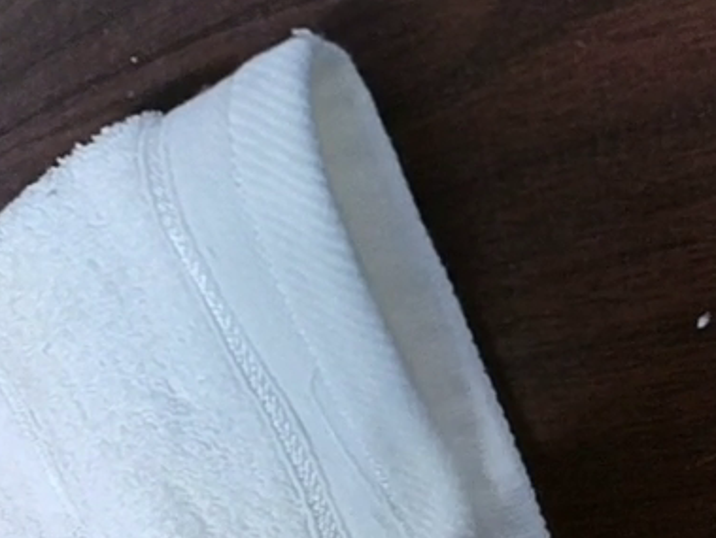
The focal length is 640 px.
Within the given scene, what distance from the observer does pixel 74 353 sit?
122 millimetres

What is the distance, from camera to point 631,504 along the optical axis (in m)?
0.09

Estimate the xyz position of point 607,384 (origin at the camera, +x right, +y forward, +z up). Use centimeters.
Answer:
(3.6, 8.7, -1.7)

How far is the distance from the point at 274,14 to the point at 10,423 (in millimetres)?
113

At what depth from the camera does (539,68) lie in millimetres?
87

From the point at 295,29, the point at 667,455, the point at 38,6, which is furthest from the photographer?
the point at 38,6

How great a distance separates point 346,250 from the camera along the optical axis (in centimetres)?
8.9

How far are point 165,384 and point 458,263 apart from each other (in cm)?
5.8

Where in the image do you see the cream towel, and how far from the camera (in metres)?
(176, 429), 0.114 metres

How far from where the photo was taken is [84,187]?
110mm

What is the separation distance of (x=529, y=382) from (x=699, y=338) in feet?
0.09

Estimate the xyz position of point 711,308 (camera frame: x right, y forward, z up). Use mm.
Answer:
(49, 80, -6)

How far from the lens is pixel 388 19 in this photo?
97 millimetres

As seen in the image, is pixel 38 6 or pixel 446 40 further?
pixel 38 6

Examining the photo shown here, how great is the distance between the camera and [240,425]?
0.352ft

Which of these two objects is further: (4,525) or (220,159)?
(4,525)

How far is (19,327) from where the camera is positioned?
0.418ft

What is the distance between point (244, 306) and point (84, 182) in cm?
4.0
